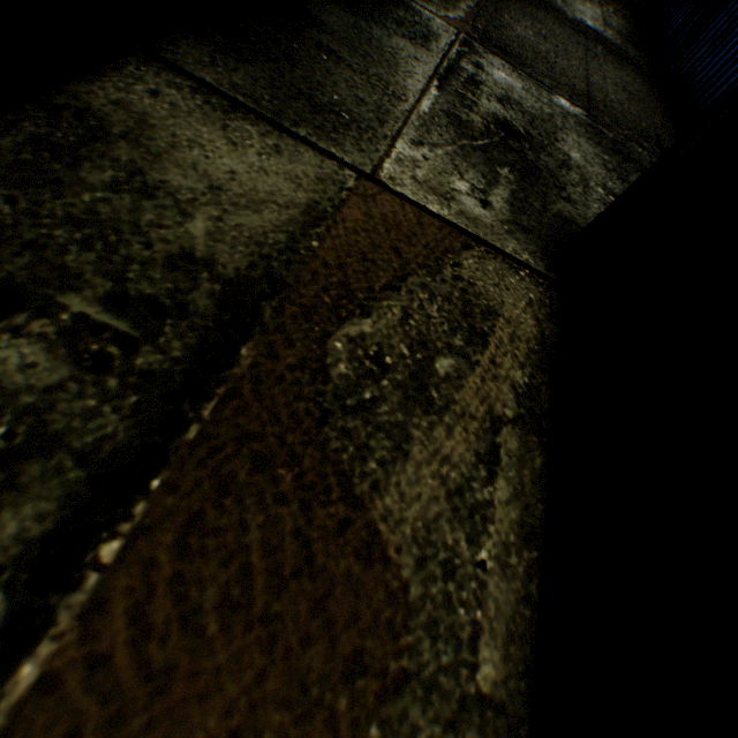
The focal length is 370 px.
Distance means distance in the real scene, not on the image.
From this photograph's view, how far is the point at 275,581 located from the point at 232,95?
3.27 metres

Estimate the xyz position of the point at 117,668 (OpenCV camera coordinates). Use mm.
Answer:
(-826, 980, 1209)

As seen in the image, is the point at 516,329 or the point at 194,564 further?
the point at 516,329

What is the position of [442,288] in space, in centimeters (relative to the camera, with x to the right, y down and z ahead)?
(52, -56, 260)

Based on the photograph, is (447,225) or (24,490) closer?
(24,490)

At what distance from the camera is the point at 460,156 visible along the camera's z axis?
11.7 feet

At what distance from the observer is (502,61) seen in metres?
5.21

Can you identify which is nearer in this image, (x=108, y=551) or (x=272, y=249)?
(x=108, y=551)

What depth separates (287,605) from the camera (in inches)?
56.8

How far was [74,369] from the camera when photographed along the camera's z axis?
157 centimetres

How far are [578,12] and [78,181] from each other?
11.7 metres

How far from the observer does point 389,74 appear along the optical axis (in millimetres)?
3834

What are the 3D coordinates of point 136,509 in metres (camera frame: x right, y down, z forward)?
(-0.89, 0.54, 1.42)

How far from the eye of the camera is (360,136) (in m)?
3.12

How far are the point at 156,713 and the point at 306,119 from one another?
11.8 ft

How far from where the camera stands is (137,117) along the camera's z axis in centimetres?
236

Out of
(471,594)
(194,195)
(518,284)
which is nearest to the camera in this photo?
(471,594)

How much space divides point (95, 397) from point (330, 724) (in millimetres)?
1553

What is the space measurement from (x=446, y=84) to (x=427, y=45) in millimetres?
827

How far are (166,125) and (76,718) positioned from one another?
9.81 ft

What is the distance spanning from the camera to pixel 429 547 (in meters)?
1.74

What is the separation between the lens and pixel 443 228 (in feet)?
9.59

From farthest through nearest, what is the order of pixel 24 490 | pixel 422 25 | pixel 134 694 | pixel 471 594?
pixel 422 25, pixel 471 594, pixel 24 490, pixel 134 694
